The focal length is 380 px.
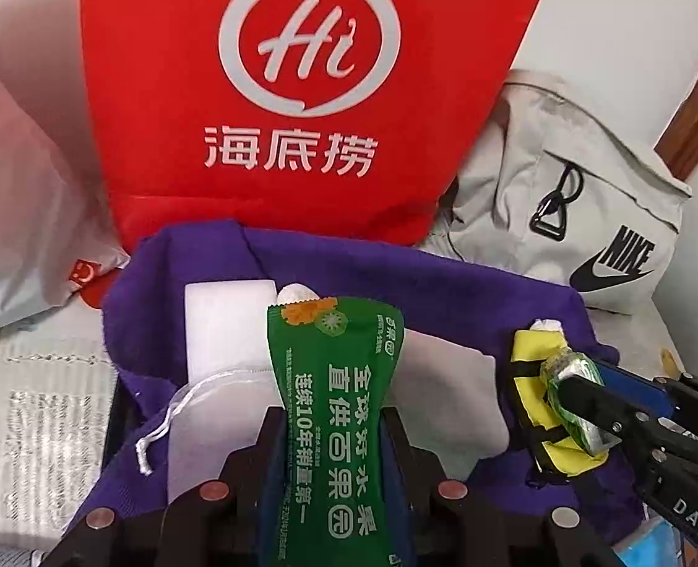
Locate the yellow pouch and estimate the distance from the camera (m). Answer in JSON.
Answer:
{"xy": [529, 393], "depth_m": 0.212}

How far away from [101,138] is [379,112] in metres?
0.154

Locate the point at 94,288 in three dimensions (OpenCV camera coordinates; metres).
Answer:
(-0.168, -0.001, 0.212)

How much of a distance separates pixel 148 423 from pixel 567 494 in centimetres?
26.5

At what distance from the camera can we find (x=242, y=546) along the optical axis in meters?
0.060

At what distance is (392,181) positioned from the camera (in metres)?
0.232

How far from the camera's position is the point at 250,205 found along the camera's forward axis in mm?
226

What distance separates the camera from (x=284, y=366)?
125mm

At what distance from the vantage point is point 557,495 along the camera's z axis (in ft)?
0.660

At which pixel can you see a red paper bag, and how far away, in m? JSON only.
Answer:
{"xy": [294, 46], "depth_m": 0.153}

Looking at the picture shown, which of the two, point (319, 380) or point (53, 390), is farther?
point (53, 390)

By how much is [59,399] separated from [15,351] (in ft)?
0.167

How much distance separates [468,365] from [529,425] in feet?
0.271

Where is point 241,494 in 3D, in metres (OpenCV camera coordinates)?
(-0.024, 0.047, 0.074)

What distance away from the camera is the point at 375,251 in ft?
0.827

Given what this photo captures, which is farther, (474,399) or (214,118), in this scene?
(214,118)

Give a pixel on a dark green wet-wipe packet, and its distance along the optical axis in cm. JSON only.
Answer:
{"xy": [338, 449], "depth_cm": 10.6}

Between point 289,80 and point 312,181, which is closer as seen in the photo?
point 289,80

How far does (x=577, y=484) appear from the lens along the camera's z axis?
0.684 ft

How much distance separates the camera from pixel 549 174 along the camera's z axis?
26.2cm

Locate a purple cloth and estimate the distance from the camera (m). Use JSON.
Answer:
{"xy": [400, 275], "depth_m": 0.261}
